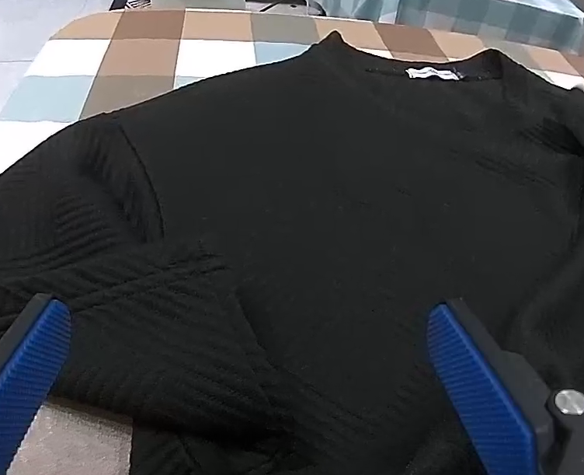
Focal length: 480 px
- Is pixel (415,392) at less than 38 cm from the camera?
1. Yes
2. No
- 1
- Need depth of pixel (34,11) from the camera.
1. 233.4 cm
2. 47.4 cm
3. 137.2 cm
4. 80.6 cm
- 3
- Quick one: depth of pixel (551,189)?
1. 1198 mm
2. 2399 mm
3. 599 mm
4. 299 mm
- 4
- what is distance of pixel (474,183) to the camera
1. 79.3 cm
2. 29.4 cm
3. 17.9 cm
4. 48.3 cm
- 2
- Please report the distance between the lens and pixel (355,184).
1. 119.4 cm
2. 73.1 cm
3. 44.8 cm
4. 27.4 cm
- 4
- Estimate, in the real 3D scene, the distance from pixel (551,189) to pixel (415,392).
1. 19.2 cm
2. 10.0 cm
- 1
